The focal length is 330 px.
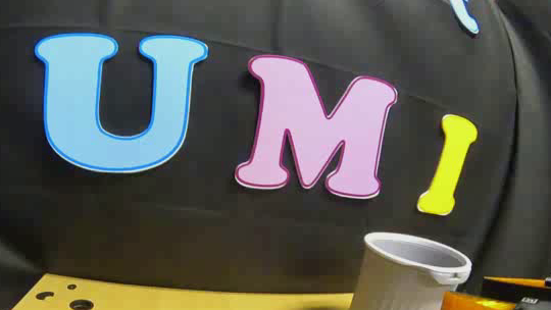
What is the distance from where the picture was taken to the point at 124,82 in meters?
0.493

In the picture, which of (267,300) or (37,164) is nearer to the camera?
(37,164)

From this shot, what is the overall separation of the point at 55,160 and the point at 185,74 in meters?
0.290

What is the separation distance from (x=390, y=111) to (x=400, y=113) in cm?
2.8

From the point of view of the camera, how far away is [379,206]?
0.688 m

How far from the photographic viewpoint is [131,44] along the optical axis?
48.5cm

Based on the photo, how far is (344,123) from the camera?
62.6 centimetres

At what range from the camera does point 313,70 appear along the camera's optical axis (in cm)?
59.5

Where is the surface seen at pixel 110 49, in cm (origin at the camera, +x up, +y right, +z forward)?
(21.3, -25.3, 47.4)

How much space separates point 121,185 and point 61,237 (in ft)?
0.594

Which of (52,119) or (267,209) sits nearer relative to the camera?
(52,119)

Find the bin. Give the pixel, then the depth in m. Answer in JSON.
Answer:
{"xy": [397, 302], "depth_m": 0.430}

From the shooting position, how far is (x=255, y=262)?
0.649m

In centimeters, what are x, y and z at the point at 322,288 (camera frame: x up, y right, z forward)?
(-33.9, 13.4, 71.7)

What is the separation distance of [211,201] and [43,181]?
1.058ft

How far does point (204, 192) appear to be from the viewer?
1.918 ft

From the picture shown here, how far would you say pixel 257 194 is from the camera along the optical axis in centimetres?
61.4
